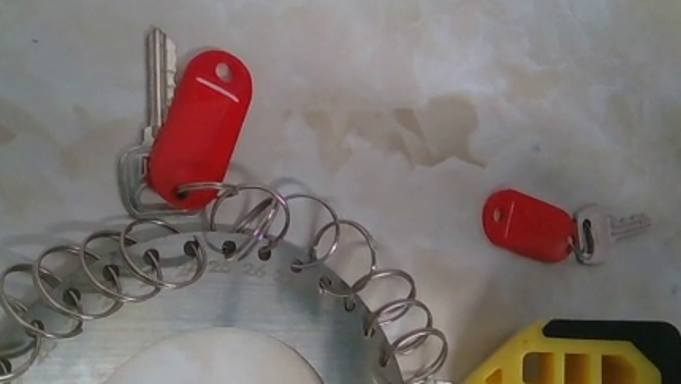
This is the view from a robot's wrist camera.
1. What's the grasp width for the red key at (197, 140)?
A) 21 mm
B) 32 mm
A
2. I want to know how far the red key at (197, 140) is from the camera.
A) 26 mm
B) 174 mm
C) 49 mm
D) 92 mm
B
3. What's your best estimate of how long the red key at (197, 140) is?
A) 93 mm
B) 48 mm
B
